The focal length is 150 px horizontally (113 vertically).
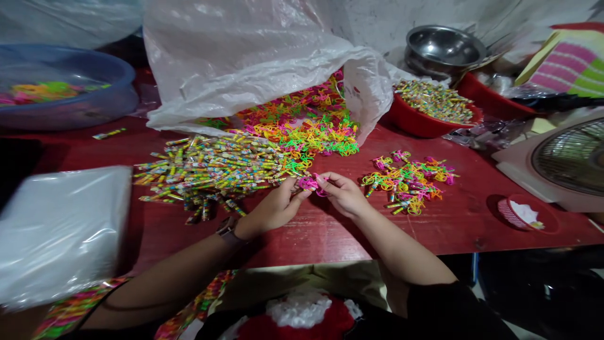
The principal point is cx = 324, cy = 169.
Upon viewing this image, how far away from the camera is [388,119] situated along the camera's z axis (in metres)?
0.617

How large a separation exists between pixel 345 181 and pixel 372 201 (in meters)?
0.162

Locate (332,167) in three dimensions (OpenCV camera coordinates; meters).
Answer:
(0.025, -0.010, 0.448)

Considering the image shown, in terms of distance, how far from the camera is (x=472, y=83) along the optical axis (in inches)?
25.44

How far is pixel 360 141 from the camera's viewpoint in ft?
1.645

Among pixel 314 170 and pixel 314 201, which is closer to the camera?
pixel 314 201

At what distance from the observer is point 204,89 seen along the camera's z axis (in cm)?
29.7

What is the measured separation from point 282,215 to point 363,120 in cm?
46.7

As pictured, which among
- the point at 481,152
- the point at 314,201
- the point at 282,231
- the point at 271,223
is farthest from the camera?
the point at 481,152

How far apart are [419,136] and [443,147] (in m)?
0.115

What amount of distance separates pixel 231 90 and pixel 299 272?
56.8 centimetres

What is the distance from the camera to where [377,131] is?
596 mm

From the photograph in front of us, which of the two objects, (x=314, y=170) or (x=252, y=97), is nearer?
(x=252, y=97)

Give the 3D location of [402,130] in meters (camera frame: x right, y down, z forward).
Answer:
(0.324, -0.213, 0.613)

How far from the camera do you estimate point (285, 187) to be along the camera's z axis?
26.4 cm

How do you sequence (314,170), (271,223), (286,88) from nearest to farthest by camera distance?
(271,223)
(286,88)
(314,170)

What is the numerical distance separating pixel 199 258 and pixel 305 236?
0.179 m

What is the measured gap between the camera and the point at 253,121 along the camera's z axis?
0.444m

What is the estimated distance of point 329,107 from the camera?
0.588 metres

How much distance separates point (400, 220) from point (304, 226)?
251 mm

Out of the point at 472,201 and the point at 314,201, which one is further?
the point at 472,201

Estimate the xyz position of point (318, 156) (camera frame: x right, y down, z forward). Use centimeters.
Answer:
(-1.6, -5.4, 46.1)

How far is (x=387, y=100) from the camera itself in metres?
0.412
